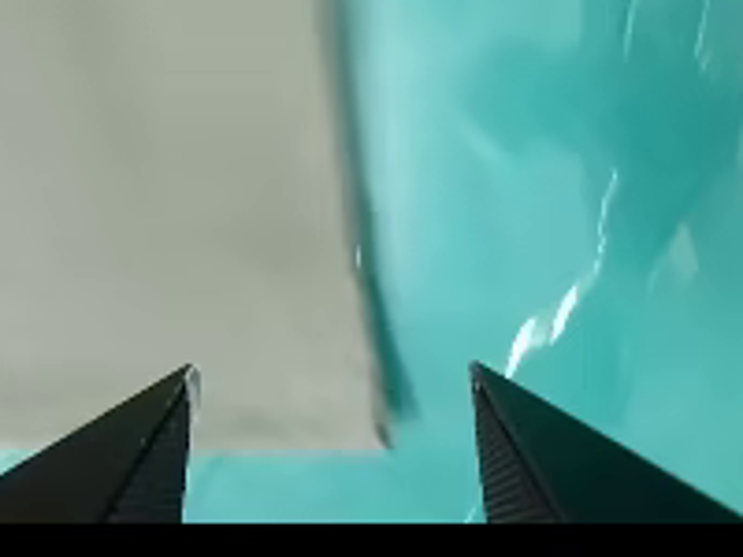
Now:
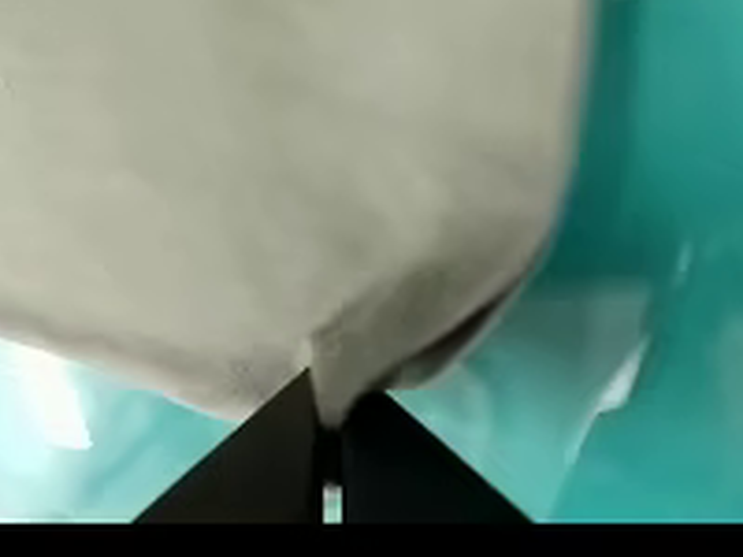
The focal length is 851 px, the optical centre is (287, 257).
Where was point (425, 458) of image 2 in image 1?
on the gripper
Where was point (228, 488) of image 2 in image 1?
on the gripper
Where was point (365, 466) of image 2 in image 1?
on the gripper
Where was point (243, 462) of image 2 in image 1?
on the gripper
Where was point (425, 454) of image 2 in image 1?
on the gripper
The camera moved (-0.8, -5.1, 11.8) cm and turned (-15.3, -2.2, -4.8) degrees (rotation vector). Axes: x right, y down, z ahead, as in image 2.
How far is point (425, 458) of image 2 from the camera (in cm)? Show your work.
In image 1: it moves with the camera, so can't triangulate
Depth by eye ≈ 12.1 cm
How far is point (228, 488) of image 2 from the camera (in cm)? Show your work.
In image 1: it moves with the camera, so can't triangulate
Depth by eye ≈ 11.3 cm
